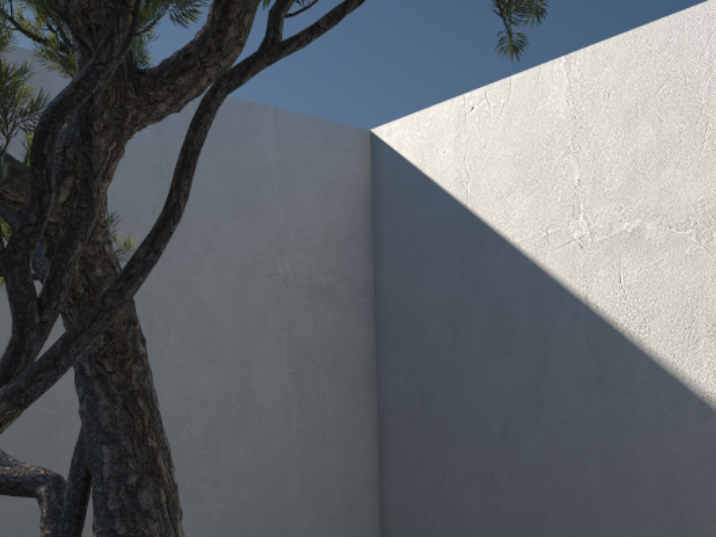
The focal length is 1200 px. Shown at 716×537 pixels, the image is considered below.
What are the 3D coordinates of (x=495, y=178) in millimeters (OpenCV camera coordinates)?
(620, -399, 5585)

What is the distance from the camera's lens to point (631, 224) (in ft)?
16.4

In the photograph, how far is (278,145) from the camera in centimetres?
586

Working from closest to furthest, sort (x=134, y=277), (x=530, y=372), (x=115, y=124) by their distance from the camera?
(x=134, y=277), (x=115, y=124), (x=530, y=372)

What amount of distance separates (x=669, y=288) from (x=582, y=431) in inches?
27.5

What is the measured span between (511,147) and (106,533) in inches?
160

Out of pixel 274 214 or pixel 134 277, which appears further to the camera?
pixel 274 214

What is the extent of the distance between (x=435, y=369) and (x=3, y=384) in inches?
179

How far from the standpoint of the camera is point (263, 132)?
5811mm

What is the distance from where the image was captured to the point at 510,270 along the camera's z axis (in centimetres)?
545

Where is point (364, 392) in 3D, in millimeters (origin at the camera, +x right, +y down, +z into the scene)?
(32, 614, 5964)

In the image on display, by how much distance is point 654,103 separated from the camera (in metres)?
4.99

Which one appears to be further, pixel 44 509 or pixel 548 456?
pixel 548 456

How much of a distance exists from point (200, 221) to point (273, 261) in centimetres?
43

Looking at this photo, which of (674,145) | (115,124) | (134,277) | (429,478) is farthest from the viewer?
(429,478)

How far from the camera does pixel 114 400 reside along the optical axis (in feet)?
5.83

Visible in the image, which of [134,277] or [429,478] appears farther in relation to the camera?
[429,478]

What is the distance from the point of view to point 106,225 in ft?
5.97

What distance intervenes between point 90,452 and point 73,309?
0.71ft

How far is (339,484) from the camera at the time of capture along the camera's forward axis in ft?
18.9

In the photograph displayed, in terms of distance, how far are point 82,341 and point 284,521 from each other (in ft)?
14.5

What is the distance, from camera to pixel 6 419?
4.09ft

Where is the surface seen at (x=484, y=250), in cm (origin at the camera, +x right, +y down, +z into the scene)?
(58, -8, 558)
